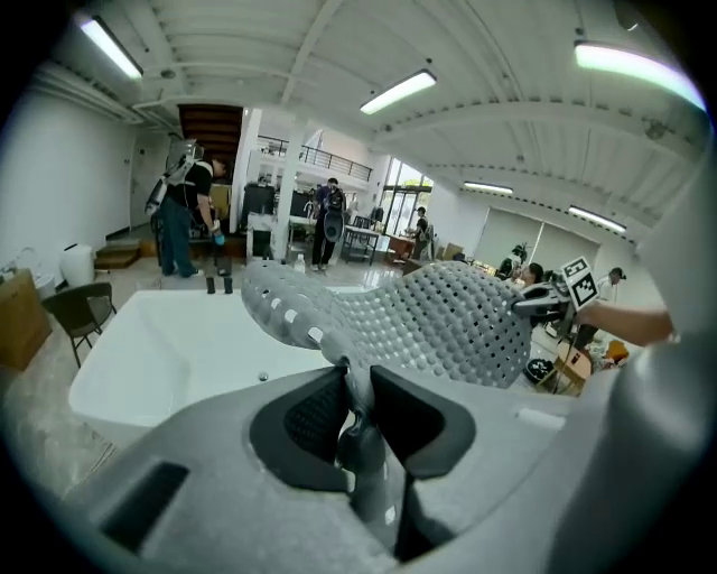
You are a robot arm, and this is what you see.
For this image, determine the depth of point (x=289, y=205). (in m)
2.63 m
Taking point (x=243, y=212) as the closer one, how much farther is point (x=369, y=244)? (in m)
1.42 m
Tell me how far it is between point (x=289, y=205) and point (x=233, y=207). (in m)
1.01 m
